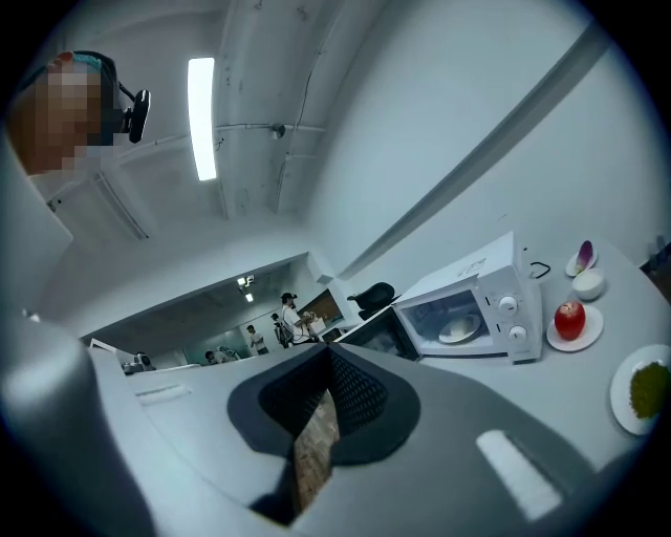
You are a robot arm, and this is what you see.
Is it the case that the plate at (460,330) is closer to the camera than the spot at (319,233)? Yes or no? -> Yes.
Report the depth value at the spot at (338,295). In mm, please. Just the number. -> 2747
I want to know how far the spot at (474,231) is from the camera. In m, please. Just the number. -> 1.025
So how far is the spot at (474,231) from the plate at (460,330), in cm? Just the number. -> 105.9
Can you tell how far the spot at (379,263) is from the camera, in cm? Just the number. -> 203.1
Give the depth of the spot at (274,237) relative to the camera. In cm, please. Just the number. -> 267.6
